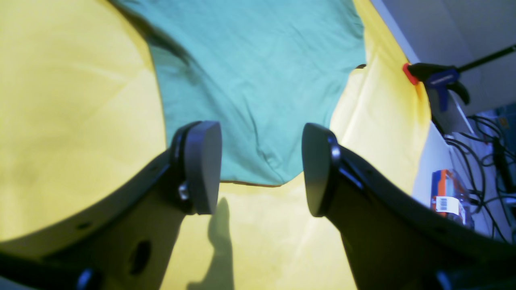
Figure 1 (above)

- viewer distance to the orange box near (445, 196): 21.1 in
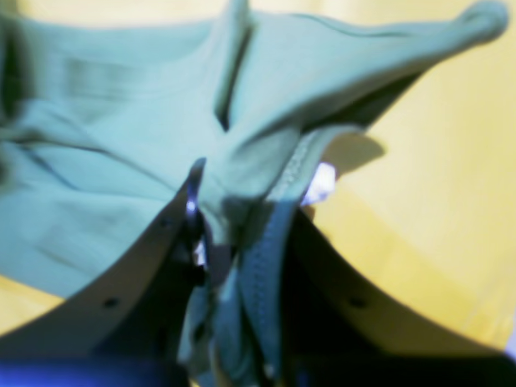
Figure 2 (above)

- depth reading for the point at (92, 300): 2.1 in
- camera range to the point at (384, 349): 2.0 in
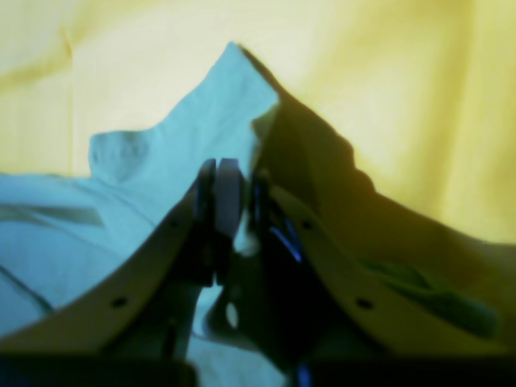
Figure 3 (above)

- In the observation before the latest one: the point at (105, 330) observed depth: 1.8 in
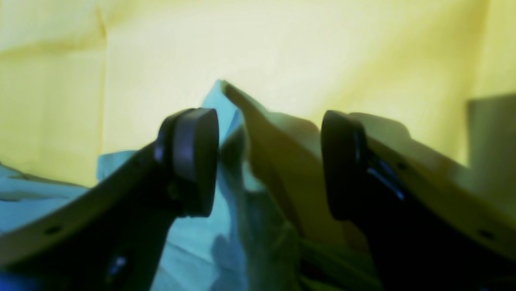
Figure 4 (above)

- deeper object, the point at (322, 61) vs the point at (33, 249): the point at (322, 61)
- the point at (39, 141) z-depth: 10.3 in
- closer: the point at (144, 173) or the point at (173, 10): the point at (144, 173)
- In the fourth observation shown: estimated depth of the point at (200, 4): 6.6 in
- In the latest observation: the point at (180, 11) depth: 6.9 in
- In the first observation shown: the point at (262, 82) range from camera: 11.5 in
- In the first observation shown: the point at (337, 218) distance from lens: 3.4 in
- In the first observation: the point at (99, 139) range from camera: 7.3 in
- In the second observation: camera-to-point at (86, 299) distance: 2.1 in
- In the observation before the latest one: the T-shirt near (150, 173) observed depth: 6.9 in
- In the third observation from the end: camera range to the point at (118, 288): 2.3 in
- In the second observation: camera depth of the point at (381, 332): 2.1 in
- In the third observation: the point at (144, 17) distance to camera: 7.6 in
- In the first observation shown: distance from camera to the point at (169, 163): 3.3 in
